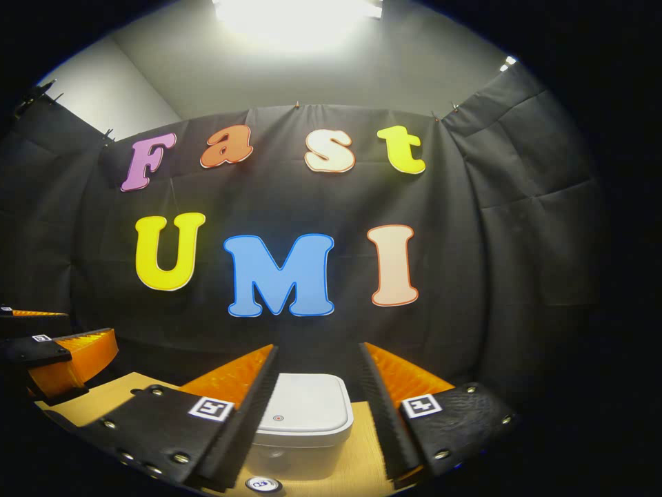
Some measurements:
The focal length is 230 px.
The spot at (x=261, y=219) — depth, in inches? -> 27 in
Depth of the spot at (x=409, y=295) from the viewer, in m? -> 0.70 m
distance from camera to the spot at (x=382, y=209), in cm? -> 74 cm
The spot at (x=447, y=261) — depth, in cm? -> 73 cm
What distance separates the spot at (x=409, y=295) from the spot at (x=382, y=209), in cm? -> 35 cm
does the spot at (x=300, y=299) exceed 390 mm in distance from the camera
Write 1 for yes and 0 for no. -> 1
